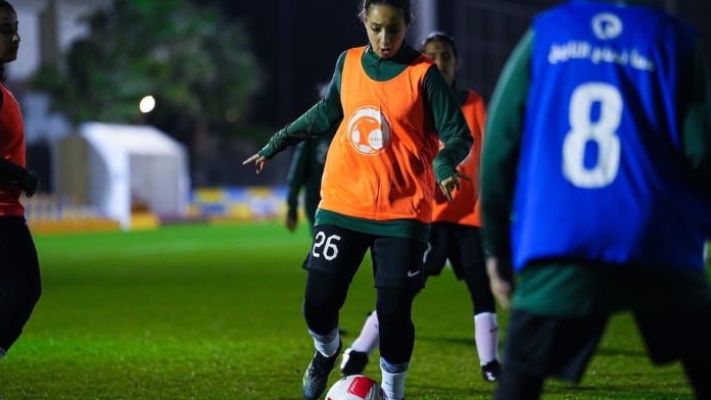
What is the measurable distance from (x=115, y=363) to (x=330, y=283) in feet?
19.9

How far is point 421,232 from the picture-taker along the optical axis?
11.3m

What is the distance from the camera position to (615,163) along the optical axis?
664 cm

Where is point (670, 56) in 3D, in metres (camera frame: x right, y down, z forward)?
(0.96, -0.44, 6.76)

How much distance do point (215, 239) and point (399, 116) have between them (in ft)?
165

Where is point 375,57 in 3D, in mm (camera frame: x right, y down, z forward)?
(101, -725, 11274)

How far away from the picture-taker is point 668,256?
6.69 meters

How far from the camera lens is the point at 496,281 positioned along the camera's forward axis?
283 inches

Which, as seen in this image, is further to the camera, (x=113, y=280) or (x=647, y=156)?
(x=113, y=280)

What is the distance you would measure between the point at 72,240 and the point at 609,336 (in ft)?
141

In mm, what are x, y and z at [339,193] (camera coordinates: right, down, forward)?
(-81, -34, 11391)

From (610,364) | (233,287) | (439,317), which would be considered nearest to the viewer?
(610,364)

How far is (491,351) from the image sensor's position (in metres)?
15.2

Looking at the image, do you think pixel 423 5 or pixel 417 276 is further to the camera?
pixel 423 5

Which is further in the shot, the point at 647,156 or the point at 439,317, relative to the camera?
the point at 439,317

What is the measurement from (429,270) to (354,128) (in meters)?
4.18

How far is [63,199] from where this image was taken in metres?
79.4

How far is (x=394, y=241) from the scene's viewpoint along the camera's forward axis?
11.1 m

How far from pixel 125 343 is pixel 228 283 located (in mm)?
13875

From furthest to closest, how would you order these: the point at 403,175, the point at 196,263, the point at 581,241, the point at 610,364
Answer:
the point at 196,263 → the point at 610,364 → the point at 403,175 → the point at 581,241

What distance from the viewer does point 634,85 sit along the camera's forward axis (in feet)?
22.1

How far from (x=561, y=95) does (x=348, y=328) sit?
51.1 feet

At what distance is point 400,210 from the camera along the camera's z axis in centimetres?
1113
